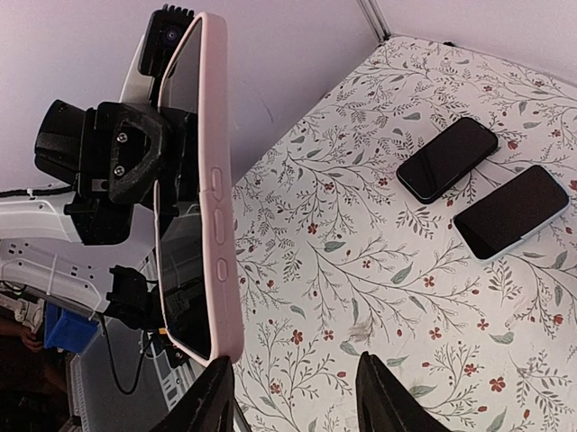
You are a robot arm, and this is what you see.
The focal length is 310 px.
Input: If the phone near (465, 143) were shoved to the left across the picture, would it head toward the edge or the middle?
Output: the middle
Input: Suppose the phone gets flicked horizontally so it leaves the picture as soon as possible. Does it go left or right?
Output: right
